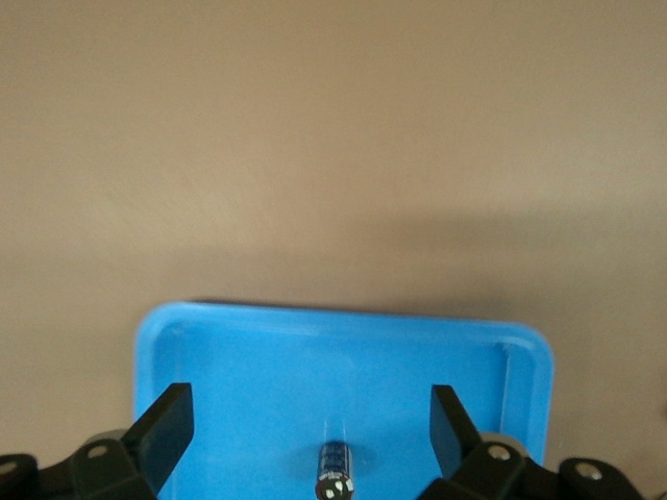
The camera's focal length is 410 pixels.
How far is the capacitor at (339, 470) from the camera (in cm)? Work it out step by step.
Real size ≈ 2.7 cm
Opposite edges: (318, 470), (351, 470)
Size in pixels = 351 - 318 = 33 px
Depth = focal length * real size / size in pixels = 410 * 2.7 / 33 = 33.5 cm
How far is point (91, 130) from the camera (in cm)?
33.5
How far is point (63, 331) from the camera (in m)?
0.349
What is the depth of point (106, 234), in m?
0.342
